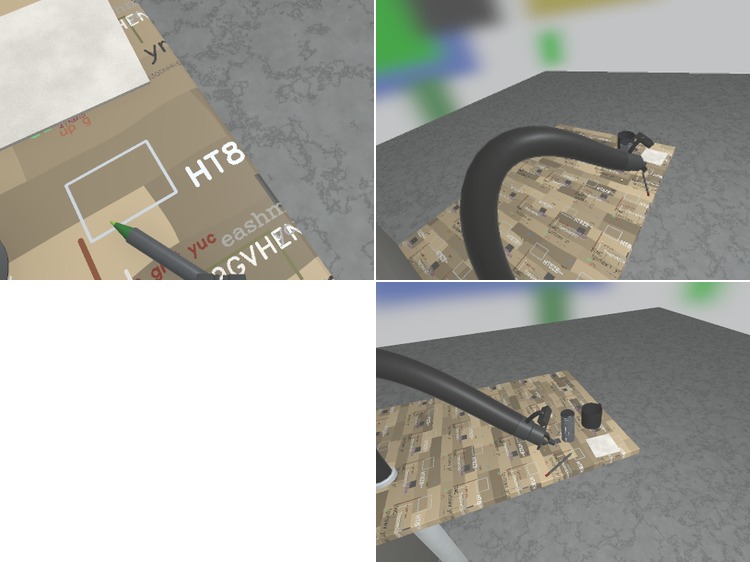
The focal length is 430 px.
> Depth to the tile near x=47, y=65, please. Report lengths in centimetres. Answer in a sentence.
The tile near x=47, y=65 lies at roughly 28.8 centimetres from the camera.
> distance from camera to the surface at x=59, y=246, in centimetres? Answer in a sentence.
The surface at x=59, y=246 has a depth from the camera of 23.3 centimetres.
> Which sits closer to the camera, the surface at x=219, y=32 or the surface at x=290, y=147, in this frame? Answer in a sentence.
Of the surface at x=219, y=32 and the surface at x=290, y=147, the one in front from the camera's view is the surface at x=290, y=147.
